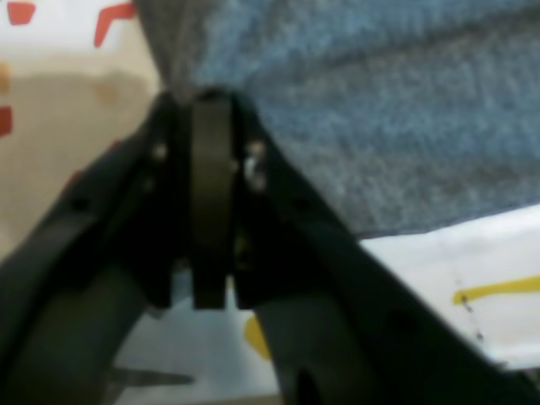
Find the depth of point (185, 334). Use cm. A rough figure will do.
13
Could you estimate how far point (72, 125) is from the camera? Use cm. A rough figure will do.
11
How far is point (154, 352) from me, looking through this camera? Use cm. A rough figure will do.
13
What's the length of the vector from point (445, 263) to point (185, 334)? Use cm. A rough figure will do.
7
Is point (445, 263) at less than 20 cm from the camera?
yes
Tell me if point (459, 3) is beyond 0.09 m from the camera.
yes
